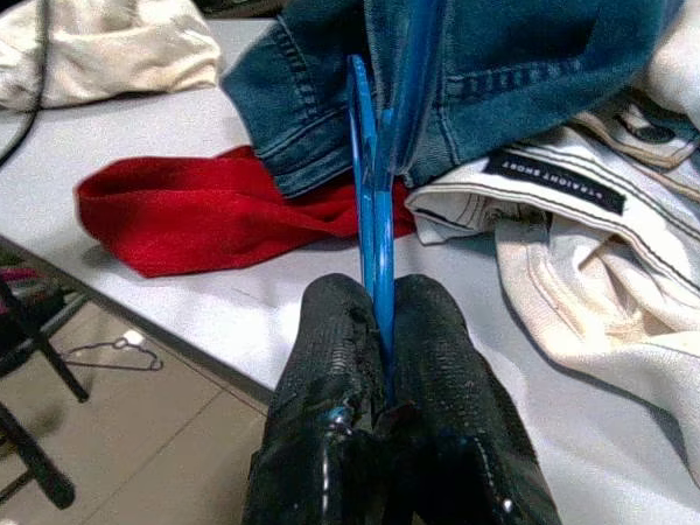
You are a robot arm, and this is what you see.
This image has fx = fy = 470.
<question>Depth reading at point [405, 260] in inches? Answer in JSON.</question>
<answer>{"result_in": 10.0}</answer>
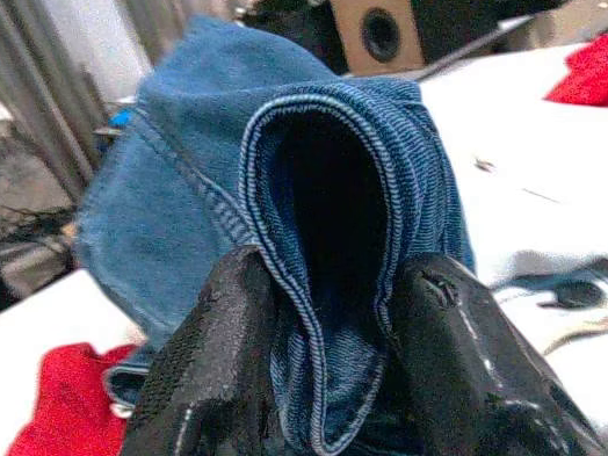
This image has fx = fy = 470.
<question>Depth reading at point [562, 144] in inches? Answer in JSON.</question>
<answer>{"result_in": 10.7}</answer>
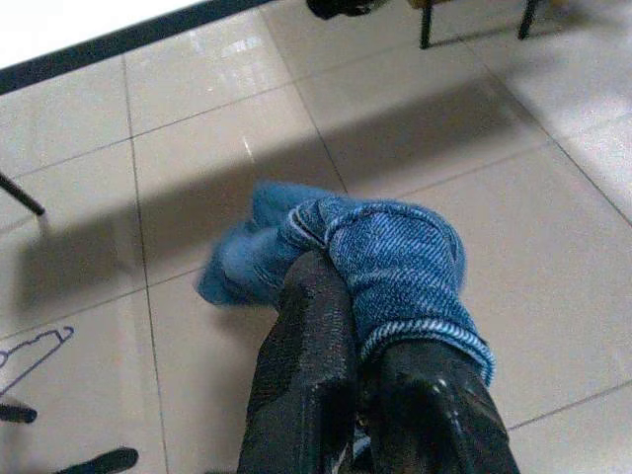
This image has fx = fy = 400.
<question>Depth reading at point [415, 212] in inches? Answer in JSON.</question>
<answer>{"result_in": 3.2}</answer>
